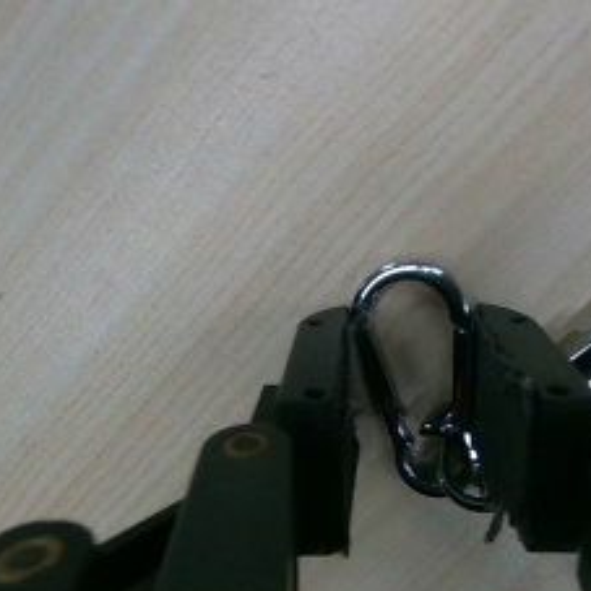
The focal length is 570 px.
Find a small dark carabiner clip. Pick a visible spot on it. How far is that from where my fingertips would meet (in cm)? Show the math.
Where the fingertips would meet: pixel (417, 350), depth ≈ 11.4 cm
Small dark carabiner clip: pixel (441, 475), depth ≈ 11.2 cm
Forward = object depth - fingertip depth = 11.2 - 11.4 = -0.2 cm
Right of the fingertips ≈ 0.5 cm
Down from the fingertips ≈ 2.5 cm
Straight-line distance = sqrt(forward^2 + right^2 + down^2) = sqrt((-0.2)^2 + 0.5^2 + 2.5^2) = 2.6 cm
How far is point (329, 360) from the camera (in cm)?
7.8
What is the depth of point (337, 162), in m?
0.104
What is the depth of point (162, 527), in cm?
6.5
